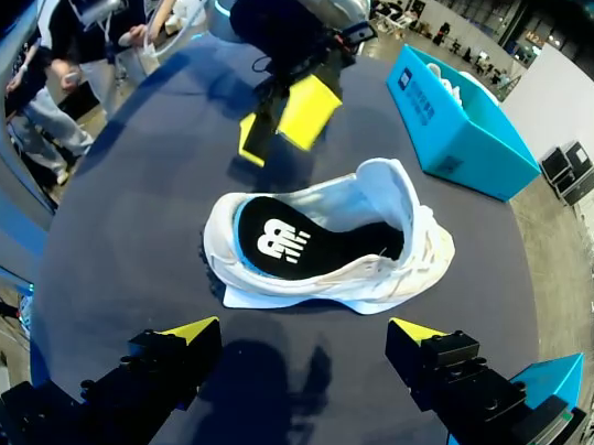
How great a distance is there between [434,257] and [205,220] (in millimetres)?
268

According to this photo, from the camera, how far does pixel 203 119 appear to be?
0.357 metres

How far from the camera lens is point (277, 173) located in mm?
321

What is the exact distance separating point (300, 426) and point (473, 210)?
0.467 meters

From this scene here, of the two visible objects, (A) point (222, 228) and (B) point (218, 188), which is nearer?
(A) point (222, 228)

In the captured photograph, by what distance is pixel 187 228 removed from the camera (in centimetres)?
26.2

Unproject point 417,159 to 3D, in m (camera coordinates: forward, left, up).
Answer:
(0.397, -0.231, 0.127)

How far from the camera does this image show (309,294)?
0.562 feet

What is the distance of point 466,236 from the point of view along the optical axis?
0.331 meters

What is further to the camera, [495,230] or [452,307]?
[495,230]

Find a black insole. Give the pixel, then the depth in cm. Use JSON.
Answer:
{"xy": [290, 241], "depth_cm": 17.9}

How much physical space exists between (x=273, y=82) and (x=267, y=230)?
132 millimetres

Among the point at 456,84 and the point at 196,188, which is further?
the point at 456,84

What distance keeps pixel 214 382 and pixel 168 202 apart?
0.227 meters

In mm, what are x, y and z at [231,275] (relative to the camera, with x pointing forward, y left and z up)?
(168, 49, -40)

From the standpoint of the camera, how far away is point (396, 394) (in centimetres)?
20.0

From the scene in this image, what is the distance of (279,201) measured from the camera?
0.185m

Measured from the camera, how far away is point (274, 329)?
0.224m
